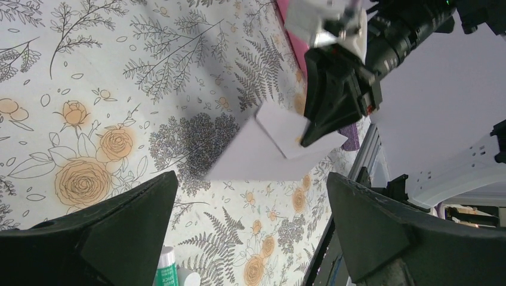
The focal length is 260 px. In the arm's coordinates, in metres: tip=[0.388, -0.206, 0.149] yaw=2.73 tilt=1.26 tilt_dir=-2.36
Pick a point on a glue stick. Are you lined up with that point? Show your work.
Glue stick: pixel (167, 268)
Spot straight below the gripper: (141, 185)
Offset right in the picture ≈ 0.023 m
Offset up in the picture ≈ -0.074 m
Picture right, in the arm's axes = (cos(yaw), sin(yaw)) = (cos(2.73), sin(2.73)) = (-0.916, 0.400)
Picture up, in the arm's axes = (-sin(yaw), cos(yaw)) = (-0.400, -0.916)
Move = offset right * picture right + offset up * picture up = 0.023 * (-0.916, 0.400) + (-0.074) * (-0.400, -0.916) = (0.009, 0.077) m
Goal = tip + move = (0.388, -0.206) + (0.009, 0.077) = (0.397, -0.129) m
Distance to move = sqrt(0.009^2 + 0.077^2) = 0.078 m
Lined up (within 0.02 m)? 0.078 >= 0.02, so no
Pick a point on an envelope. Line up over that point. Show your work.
Envelope: pixel (264, 156)
Spot straight below the gripper: (141, 185)
Offset right in the picture ≈ 0.115 m
Offset up in the picture ≈ 0.037 m
Picture right, in the arm's axes = (cos(yaw), sin(yaw)) = (cos(2.73), sin(2.73)) = (-0.916, 0.400)
Picture up, in the arm's axes = (-sin(yaw), cos(yaw)) = (-0.400, -0.916)
Move = offset right * picture right + offset up * picture up = 0.115 * (-0.916, 0.400) + 0.037 * (-0.400, -0.916) = (-0.120, 0.012) m
Goal = tip + move = (0.388, -0.206) + (-0.120, 0.012) = (0.268, -0.194) m
Distance to move = sqrt((-0.120)^2 + 0.012^2) = 0.121 m
Lined up before the move (within 0.02 m)? 0.121 >= 0.02, so no
